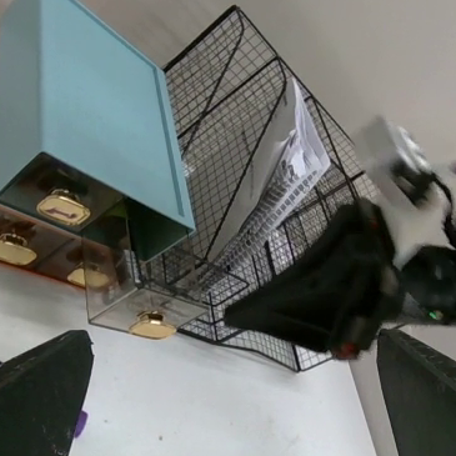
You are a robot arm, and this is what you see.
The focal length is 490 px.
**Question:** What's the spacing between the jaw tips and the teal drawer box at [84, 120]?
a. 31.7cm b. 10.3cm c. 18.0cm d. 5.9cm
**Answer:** a. 31.7cm

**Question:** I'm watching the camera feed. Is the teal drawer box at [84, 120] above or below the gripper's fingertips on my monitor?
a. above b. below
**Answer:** a. above

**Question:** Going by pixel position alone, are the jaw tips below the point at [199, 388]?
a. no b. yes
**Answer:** a. no

